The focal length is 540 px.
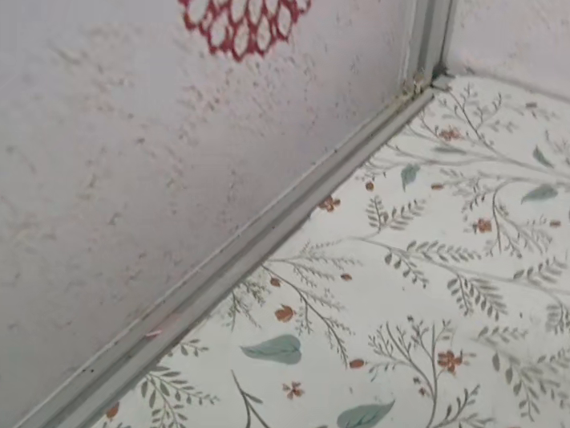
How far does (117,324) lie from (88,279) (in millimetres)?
45

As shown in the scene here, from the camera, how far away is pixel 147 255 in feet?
1.208

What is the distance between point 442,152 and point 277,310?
20.9cm

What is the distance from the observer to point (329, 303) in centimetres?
32.6

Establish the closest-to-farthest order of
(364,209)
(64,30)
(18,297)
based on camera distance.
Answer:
(64,30)
(18,297)
(364,209)

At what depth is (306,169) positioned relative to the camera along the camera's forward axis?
498 millimetres

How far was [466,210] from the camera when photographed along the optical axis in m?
0.391

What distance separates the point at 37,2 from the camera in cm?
25.6

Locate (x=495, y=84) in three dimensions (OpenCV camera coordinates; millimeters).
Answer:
(207, -117, 535)

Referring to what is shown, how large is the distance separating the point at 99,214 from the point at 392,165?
0.226 meters

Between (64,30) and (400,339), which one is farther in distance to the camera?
(400,339)

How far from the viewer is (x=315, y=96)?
46.5 centimetres

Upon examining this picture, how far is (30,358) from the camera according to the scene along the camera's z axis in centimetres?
31.9

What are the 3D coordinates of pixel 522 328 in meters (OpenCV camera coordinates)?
(0.141, 0.064, 0.310)

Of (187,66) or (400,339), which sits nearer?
(400,339)

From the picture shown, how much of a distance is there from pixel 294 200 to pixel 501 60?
10.74 inches

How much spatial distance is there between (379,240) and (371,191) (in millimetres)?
52

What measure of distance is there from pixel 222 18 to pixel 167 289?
0.577 ft

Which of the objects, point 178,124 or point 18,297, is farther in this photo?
point 178,124

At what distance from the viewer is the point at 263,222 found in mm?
436

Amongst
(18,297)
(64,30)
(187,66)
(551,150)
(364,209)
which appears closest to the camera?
(64,30)

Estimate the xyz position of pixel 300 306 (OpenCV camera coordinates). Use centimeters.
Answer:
(0.9, 5.4, 32.5)

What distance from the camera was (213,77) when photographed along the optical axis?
0.362 metres
